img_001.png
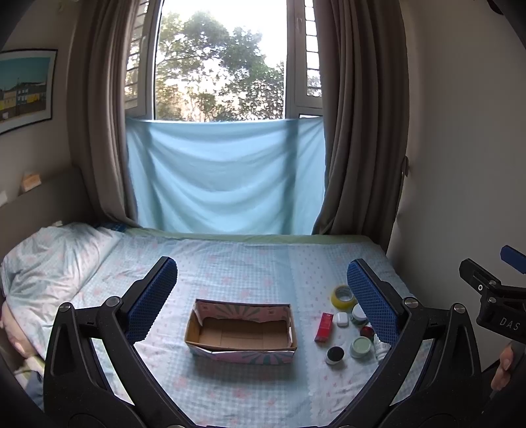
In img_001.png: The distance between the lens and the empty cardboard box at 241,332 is 22.6 inches.
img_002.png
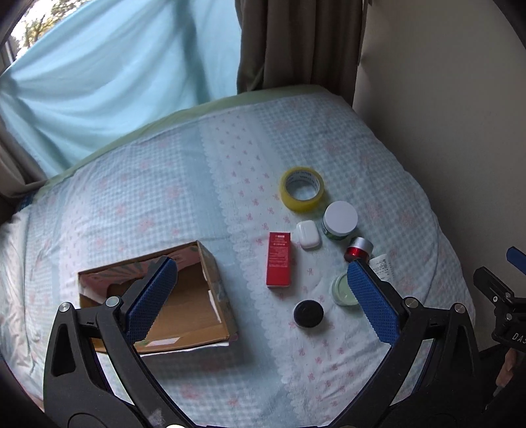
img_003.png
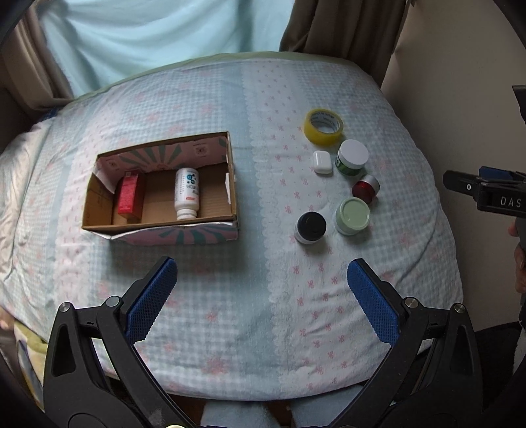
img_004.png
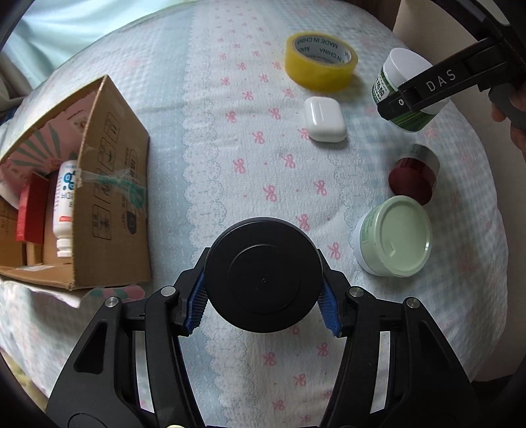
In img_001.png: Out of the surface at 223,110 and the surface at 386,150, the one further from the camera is the surface at 223,110.
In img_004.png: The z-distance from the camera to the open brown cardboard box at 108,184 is 4.7 inches.
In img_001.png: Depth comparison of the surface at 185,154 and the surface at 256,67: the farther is the surface at 185,154.
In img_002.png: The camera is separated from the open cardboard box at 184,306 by 13.7 inches.
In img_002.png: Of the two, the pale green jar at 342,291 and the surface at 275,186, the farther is the surface at 275,186.
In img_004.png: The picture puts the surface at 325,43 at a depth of 8.5 inches.
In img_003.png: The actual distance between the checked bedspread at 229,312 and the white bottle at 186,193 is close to 9.2 inches.
